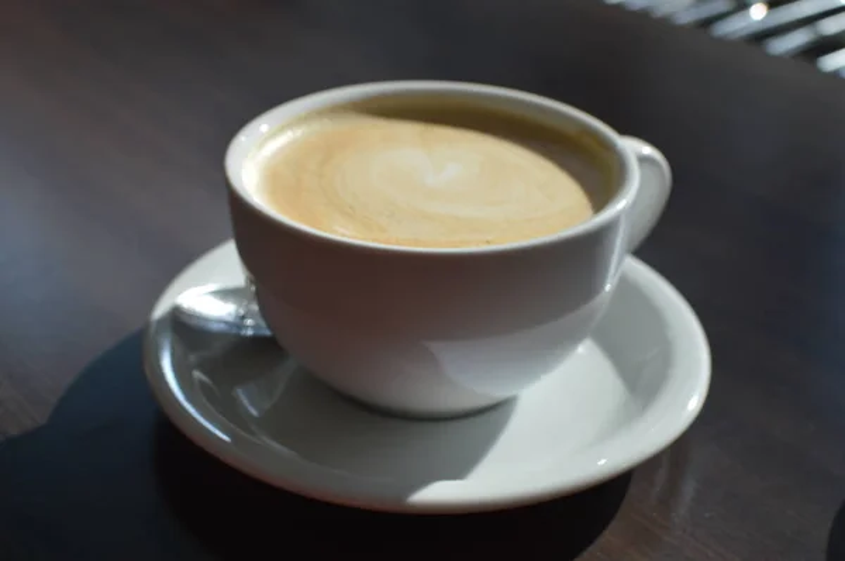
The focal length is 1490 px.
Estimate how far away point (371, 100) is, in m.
0.452
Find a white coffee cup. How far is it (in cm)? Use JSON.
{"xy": [441, 293], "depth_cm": 36.3}
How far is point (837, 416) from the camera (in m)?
0.412
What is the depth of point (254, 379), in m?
0.422
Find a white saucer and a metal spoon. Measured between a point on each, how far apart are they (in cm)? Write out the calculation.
White saucer: pixel (437, 454), depth ≈ 39.0 cm
Metal spoon: pixel (223, 310), depth ≈ 44.3 cm
Offset across the image ≈ 7.3 cm
Depth offset = 44.3 - 39.0 = 5.3 cm
Straight-line distance = √(offset across the image² + depth offset²) = √(7.3² + 5.3²) = 9.0 cm
